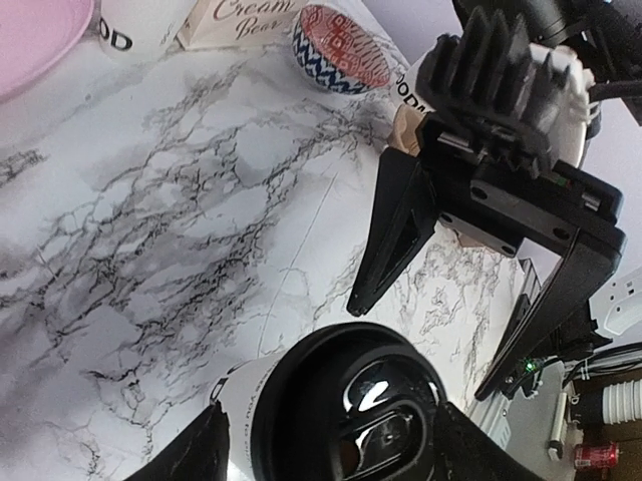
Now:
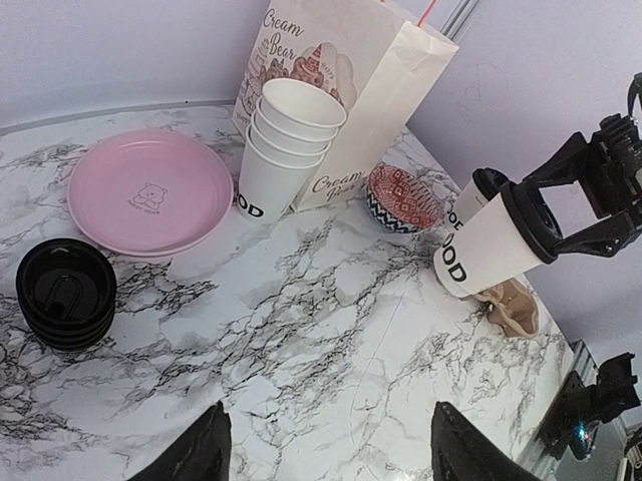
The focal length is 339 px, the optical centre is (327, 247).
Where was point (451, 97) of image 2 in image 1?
out of view
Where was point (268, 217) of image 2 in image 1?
[140, 52]
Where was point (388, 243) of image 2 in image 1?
[318, 104]
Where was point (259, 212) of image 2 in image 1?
[126, 43]
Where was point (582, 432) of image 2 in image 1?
[530, 365]
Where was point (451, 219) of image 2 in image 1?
[401, 91]
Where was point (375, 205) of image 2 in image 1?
[305, 48]
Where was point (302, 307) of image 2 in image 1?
[180, 186]
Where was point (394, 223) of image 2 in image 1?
[330, 75]
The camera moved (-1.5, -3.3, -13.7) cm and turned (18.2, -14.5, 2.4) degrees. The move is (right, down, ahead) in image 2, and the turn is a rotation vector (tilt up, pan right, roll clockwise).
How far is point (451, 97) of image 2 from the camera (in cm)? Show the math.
Same point in image 1: out of view, so can't triangulate
Estimated depth ≈ 72.4 cm
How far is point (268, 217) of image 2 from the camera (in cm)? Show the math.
Same point in image 1: (140, 52)
Lens distortion: too large to triangulate
Estimated depth ≈ 40.2 cm
